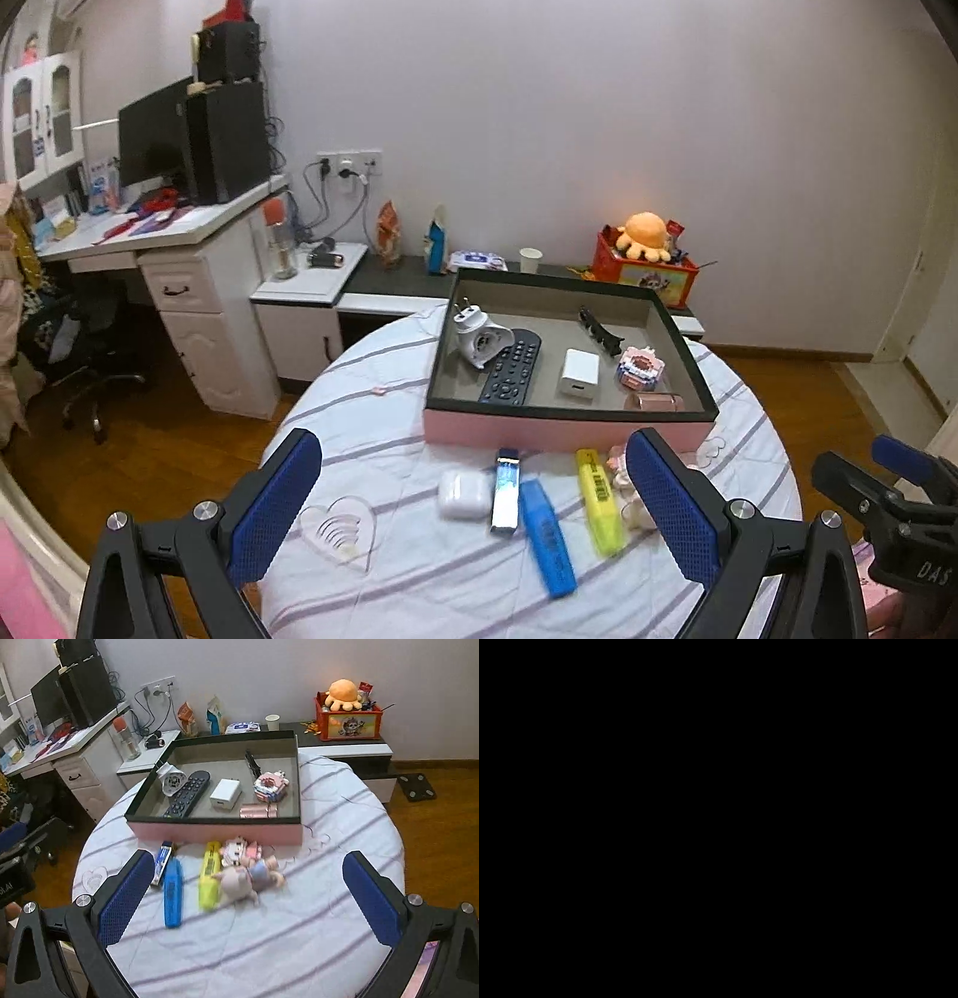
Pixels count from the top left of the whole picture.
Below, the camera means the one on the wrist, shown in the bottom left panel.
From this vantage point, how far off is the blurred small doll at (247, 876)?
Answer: 9.7 in
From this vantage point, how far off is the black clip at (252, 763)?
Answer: 17.1 in
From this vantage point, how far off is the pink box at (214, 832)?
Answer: 12.3 in
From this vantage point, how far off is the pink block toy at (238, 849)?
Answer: 11.6 in
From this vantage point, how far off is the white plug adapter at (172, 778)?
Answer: 16.3 in
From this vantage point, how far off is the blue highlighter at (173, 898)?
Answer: 10.3 in
